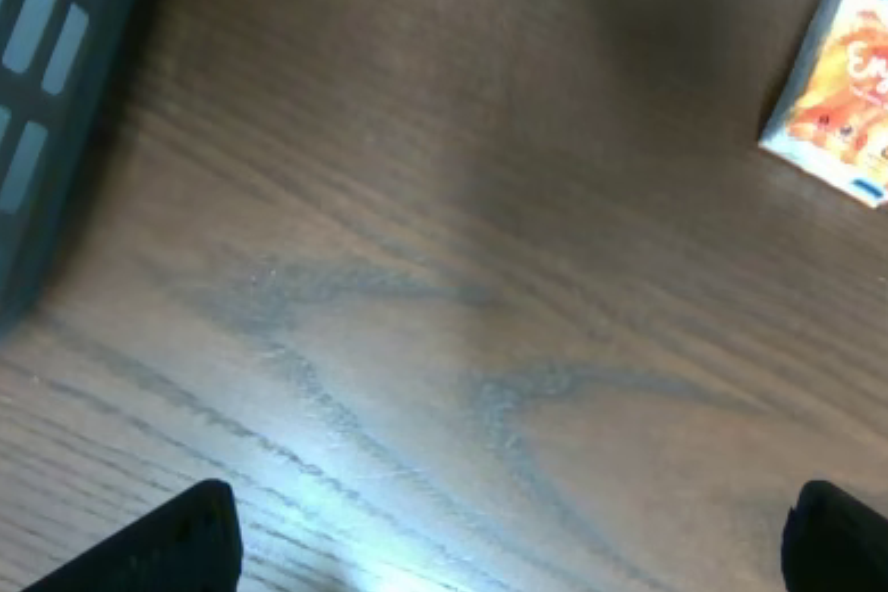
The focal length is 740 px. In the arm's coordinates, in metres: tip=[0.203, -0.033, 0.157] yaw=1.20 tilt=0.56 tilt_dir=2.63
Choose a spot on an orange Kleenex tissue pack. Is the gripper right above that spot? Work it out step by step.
Orange Kleenex tissue pack: pixel (859, 112)
Spot straight below the gripper: (463, 401)
Offset right in the picture ≈ 0.131 m
Offset up in the picture ≈ 0.099 m
Picture right, in the arm's axes = (cos(yaw), sin(yaw)) = (cos(1.20), sin(1.20)) = (0.362, 0.932)
Picture up, in the arm's axes = (-sin(yaw), cos(yaw)) = (-0.932, 0.362)
Move = offset right · picture right + offset up · picture up = 0.131 · (0.362, 0.932) + 0.099 · (-0.932, 0.362) = (-0.045, 0.158) m
New position = tip + move = (0.203, -0.033) + (-0.045, 0.158) = (0.158, 0.125) m
Length of the move = √((-0.045)² + 0.158²) = 0.164 m
Lined up (within 0.02 m)? 0.164 ≥ 0.02, so no
